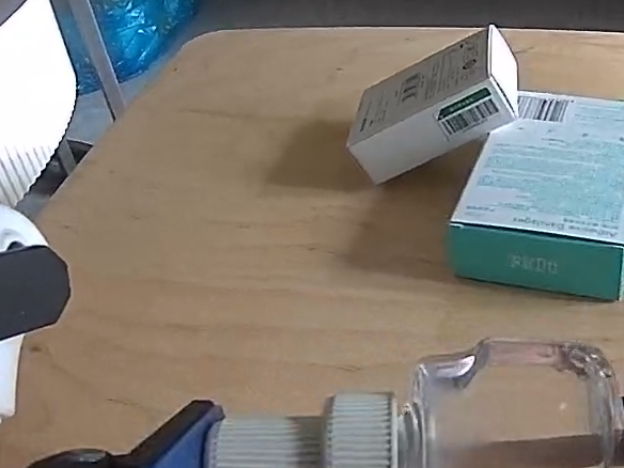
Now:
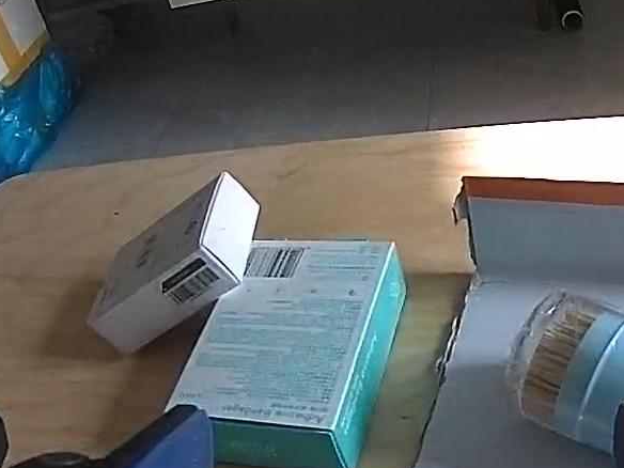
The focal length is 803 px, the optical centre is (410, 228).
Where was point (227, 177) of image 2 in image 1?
[493, 30]
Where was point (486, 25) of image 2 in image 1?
out of view
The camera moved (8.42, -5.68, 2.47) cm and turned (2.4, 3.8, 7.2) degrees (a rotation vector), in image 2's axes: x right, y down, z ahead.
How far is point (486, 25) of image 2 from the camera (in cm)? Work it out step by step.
In image 1: out of view, so can't triangulate
Depth by eye ≈ 132.9 cm
